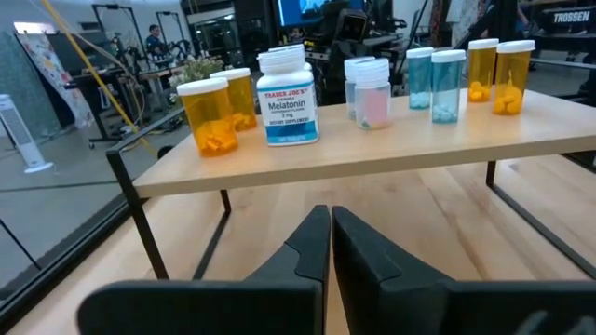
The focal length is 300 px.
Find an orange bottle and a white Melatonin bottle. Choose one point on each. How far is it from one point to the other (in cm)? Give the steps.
Orange bottle: pixel (209, 117), depth ≈ 27.2 cm
White Melatonin bottle: pixel (286, 98), depth ≈ 26.1 cm
Gap in the image plane ≈ 7.2 cm
Depth gap = 27.2 − 26.1 = 1.1 cm
Total distance = √(gap in the image plane² + depth gap²) = √(7.2² + 1.1²) = 7.3 cm
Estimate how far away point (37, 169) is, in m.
3.573
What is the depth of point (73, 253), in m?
0.398
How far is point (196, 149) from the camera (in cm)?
31.0
